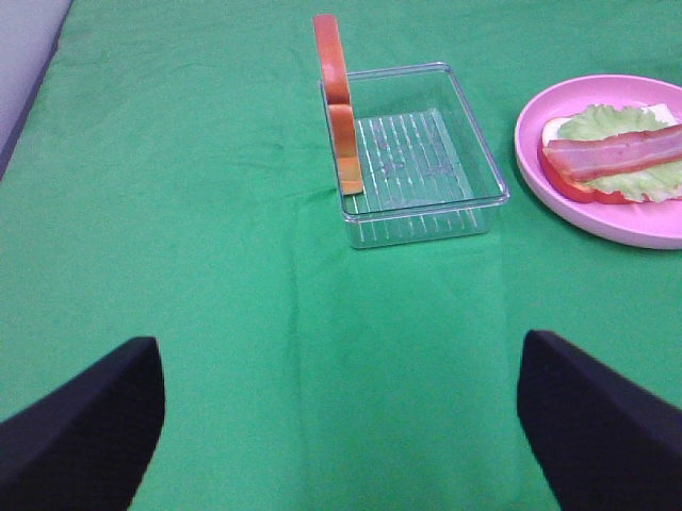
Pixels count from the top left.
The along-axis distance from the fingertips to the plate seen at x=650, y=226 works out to 31 centimeters.
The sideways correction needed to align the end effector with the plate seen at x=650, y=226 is 26 centimeters to the right.
